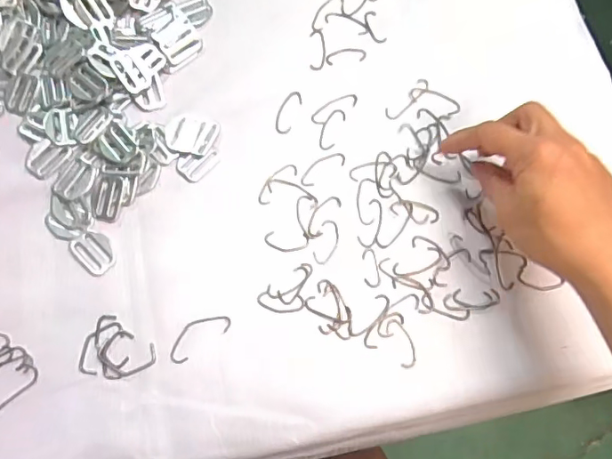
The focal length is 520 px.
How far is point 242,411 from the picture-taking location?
34.0cm

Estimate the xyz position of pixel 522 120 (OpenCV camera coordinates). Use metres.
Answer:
(0.140, -0.070, 0.335)

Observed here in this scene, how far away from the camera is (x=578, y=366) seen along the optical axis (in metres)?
0.347

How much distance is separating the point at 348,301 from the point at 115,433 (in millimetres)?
174

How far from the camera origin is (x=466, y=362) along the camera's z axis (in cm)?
35.1

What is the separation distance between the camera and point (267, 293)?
36.3cm

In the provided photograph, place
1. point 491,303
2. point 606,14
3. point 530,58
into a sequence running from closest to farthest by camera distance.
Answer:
point 491,303
point 530,58
point 606,14

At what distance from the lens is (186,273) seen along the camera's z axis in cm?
36.5

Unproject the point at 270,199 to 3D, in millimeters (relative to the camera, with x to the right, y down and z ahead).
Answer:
(-26, -22, 383)

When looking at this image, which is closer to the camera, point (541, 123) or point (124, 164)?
point (541, 123)

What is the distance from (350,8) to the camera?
1.416 feet

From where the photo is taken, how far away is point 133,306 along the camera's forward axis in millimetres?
358

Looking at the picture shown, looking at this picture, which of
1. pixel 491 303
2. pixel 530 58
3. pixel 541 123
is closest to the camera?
pixel 541 123

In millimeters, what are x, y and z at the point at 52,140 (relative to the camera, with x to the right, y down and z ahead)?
(-187, -66, 383)

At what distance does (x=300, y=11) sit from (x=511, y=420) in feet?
3.195

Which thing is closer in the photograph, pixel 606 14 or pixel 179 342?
pixel 179 342

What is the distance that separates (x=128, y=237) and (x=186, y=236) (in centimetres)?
4.1

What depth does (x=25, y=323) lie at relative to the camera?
354 mm

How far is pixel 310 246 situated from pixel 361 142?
9.1 cm

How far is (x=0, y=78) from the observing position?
400 mm

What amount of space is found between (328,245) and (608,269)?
17.7cm

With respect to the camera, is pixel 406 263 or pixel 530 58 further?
pixel 530 58

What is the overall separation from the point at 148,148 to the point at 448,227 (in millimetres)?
229
